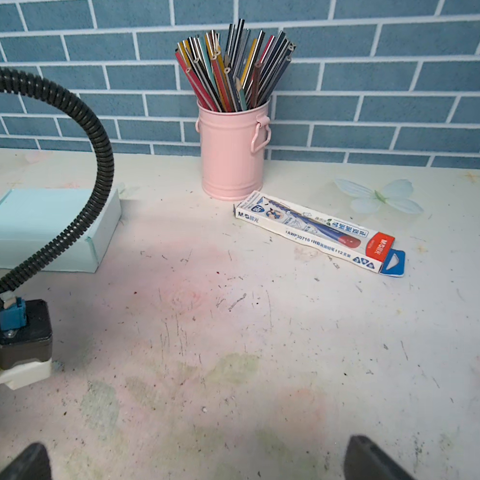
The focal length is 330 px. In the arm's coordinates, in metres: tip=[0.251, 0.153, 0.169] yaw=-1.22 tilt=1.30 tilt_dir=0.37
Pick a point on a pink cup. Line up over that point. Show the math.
Pink cup: at (232, 131)
Spot straight below the gripper: below the image
Offset right in the image: about 0.050 m
Offset up in the image: about 0.372 m
Image right, in the arm's axes = (cos(yaw), sin(yaw)) = (cos(-1.22), sin(-1.22)) = (0.344, -0.939)
Image up, in the arm's axes = (-sin(yaw), cos(yaw)) = (0.939, 0.344)
Move = offset right * image right + offset up * image up = 0.050 * (0.344, -0.939) + 0.372 * (0.939, 0.344) = (0.367, 0.081) m
Target = tip + move = (0.251, 0.153) + (0.367, 0.081) = (0.618, 0.234) m
Length of the move = sqrt(0.367^2 + 0.081^2) = 0.376 m
Lined up before the move (within 0.02 m)? 0.376 >= 0.02, so no
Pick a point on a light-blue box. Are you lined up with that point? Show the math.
Light-blue box: at (32, 214)
Spot straight below the gripper: below the image
Offset right in the image: about -0.206 m
Offset up in the image: about 0.312 m
Image right, in the arm's axes = (cos(yaw), sin(yaw)) = (cos(-1.22), sin(-1.22)) = (0.344, -0.939)
Image up, in the arm's axes = (-sin(yaw), cos(yaw)) = (0.939, 0.344)
Move = offset right * image right + offset up * image up = -0.206 * (0.344, -0.939) + 0.312 * (0.939, 0.344) = (0.222, 0.301) m
Target = tip + move = (0.251, 0.153) + (0.222, 0.301) = (0.473, 0.454) m
Length of the move = sqrt(0.222^2 + 0.301^2) = 0.374 m
Lined up (within 0.02 m)? 0.374 >= 0.02, so no
